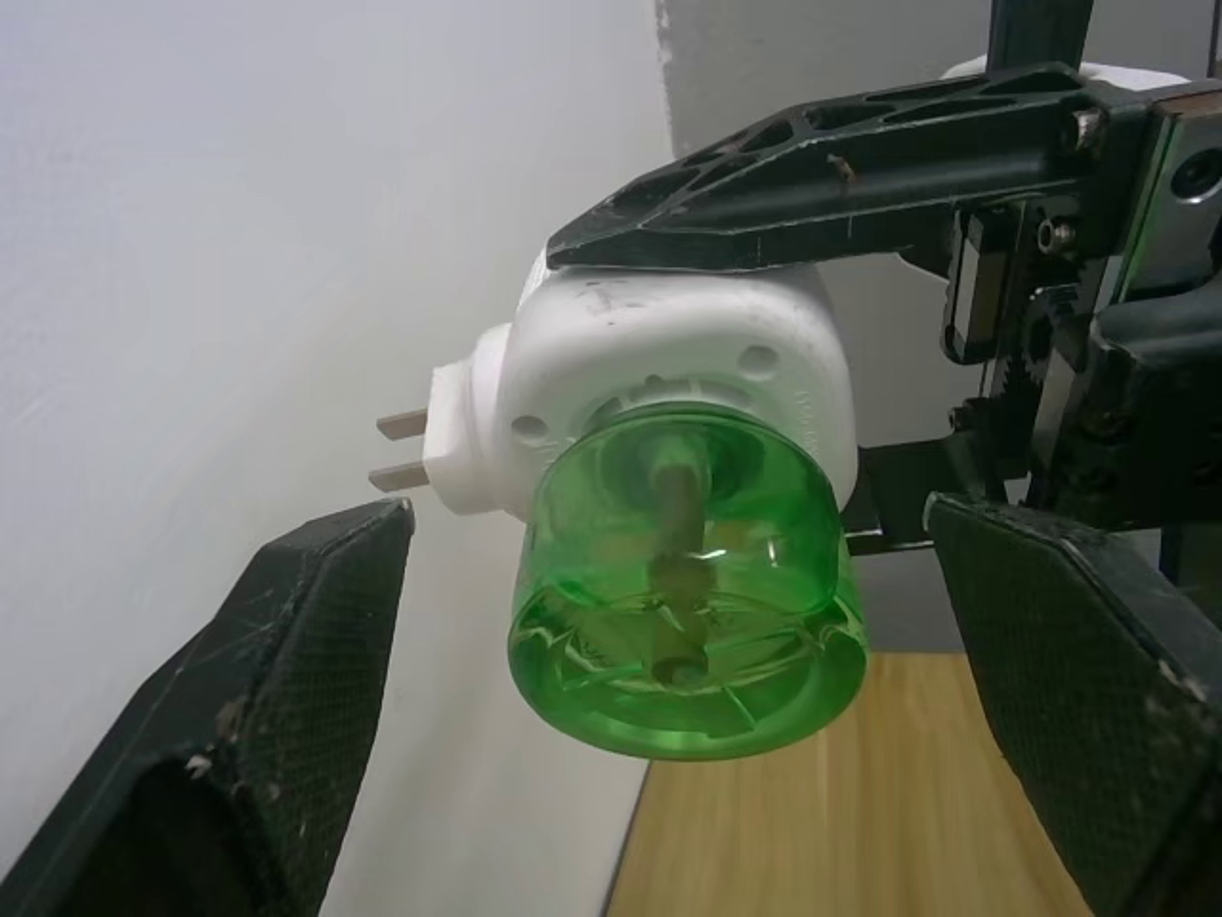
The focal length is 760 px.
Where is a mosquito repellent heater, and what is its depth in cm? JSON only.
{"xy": [667, 354], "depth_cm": 9.5}
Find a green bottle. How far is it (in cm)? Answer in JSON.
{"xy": [678, 575], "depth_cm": 8.6}
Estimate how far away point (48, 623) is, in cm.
13.2
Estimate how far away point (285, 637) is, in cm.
6.6
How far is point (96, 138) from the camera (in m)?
0.15
